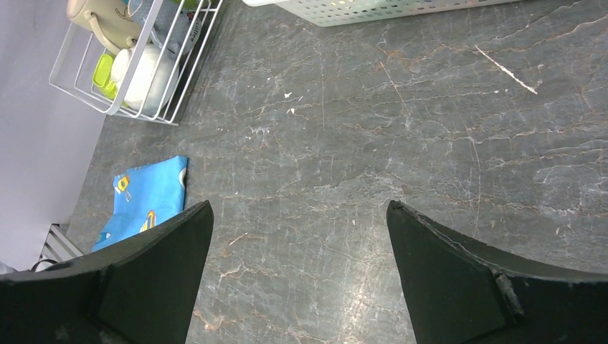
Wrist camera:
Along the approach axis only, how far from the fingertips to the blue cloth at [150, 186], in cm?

21.1

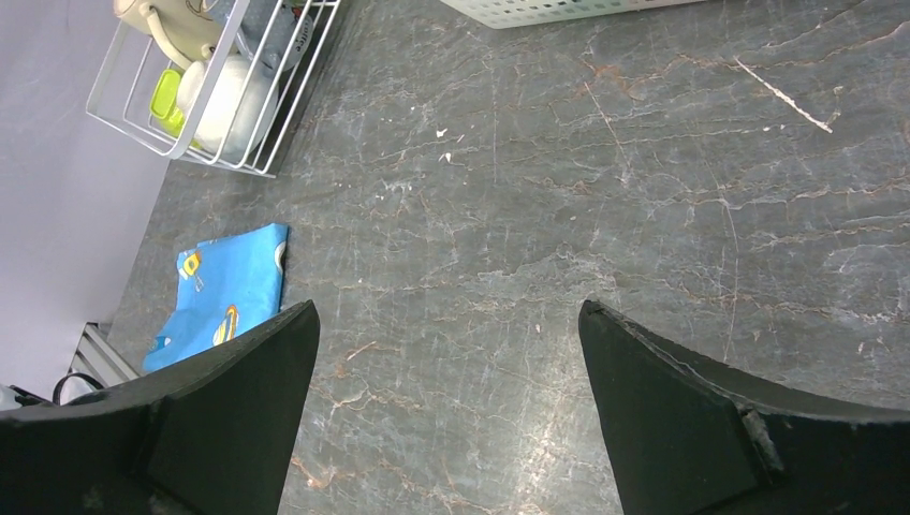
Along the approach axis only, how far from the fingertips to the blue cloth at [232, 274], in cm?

21.3

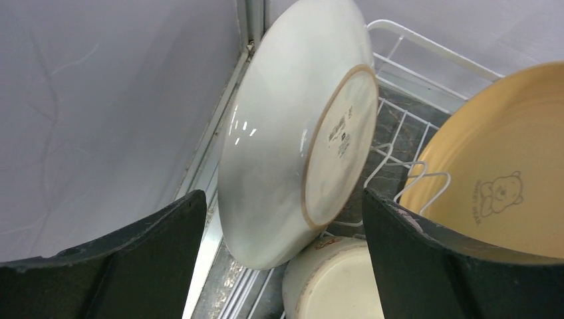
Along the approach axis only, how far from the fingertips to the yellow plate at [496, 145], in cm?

8.4

